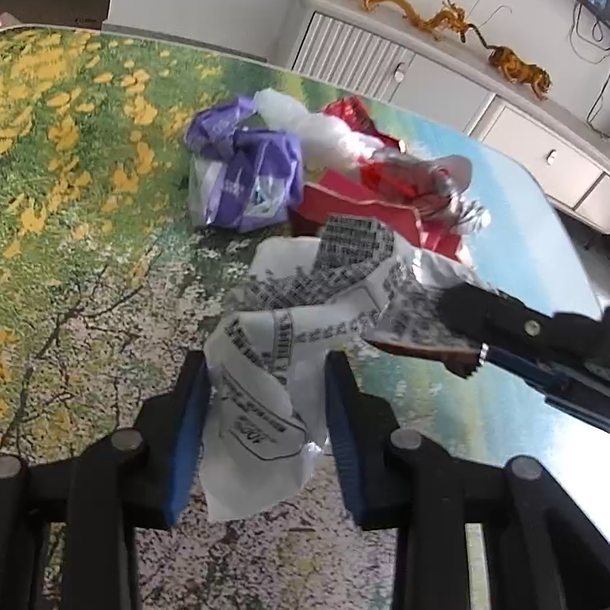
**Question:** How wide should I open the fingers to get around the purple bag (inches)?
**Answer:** It measures about 2 inches.

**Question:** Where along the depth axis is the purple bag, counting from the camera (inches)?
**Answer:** Approximately 7 inches.

